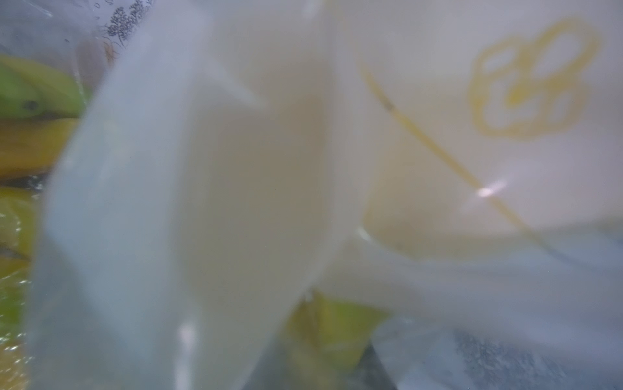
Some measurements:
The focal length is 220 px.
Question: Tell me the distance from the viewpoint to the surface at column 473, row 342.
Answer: ~11.1cm

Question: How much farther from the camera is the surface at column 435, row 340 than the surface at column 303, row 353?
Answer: ~4.3cm

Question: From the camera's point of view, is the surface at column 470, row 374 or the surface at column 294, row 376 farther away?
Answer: the surface at column 470, row 374

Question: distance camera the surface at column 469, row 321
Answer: ~11.0cm

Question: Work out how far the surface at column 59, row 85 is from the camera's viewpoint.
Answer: ~11.6cm

